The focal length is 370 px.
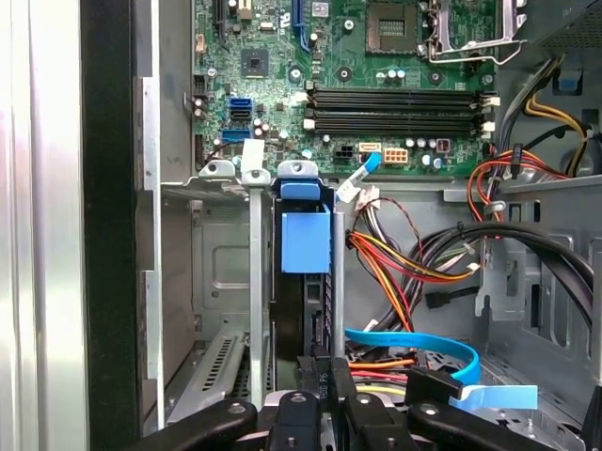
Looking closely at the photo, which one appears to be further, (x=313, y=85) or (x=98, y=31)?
(x=313, y=85)

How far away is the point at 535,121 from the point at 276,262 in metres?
0.286

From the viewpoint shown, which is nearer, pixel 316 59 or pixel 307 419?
pixel 307 419

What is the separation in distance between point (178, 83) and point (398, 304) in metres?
0.217

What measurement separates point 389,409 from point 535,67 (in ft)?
1.063

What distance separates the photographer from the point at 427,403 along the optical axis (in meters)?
0.107

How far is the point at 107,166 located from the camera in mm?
141

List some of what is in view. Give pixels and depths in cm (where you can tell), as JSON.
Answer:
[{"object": "blue-framed silver metal disk", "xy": [307, 282], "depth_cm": 16.6}, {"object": "blue ribbon cable", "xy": [423, 342]}]

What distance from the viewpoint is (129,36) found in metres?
0.138

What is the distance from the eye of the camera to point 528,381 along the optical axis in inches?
10.36

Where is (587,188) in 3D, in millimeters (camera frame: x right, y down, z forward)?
(164, -24, 210)

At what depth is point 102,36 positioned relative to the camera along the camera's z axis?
0.454 feet

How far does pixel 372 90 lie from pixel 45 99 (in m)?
0.267

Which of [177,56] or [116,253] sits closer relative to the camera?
[116,253]

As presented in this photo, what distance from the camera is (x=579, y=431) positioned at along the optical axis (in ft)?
0.642

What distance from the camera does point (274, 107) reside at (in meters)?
0.296

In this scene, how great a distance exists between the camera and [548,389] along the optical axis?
246 mm

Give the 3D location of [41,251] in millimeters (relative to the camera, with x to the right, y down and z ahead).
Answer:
(-218, 18, 310)
